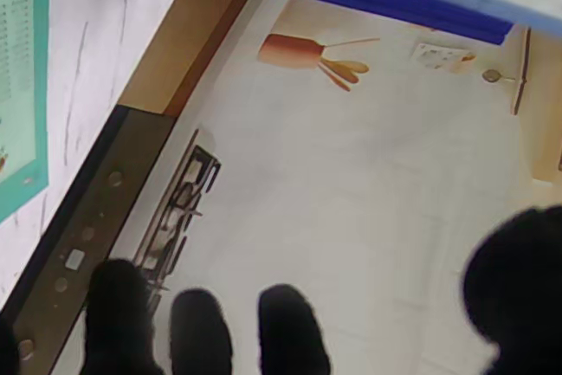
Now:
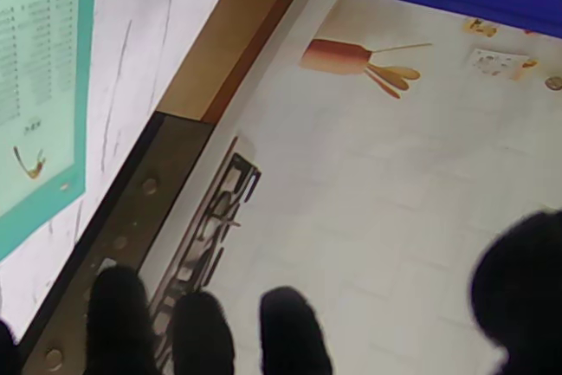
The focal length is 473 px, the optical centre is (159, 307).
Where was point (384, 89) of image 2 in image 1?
[336, 83]
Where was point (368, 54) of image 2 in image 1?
[321, 48]
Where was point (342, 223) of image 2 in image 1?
[297, 211]
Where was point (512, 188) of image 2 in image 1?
[453, 175]
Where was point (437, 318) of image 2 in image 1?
[386, 298]
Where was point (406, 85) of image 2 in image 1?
[356, 78]
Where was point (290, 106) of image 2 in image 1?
[247, 99]
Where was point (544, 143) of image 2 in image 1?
[483, 132]
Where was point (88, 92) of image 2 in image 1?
[47, 89]
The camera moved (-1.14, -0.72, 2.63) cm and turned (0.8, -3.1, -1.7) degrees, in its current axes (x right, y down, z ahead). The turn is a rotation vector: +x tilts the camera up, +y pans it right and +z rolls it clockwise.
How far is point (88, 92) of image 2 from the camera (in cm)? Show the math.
Match in image 1: (47, 89)
Lens distortion: small
Without the rotation = (47, 89) rotated by (-0.8, 3.1, 1.7) degrees = (81, 96)
Disparity in x = 81 − 88 = -7 px, too small to triangulate
Depth ≈ 39.9 cm
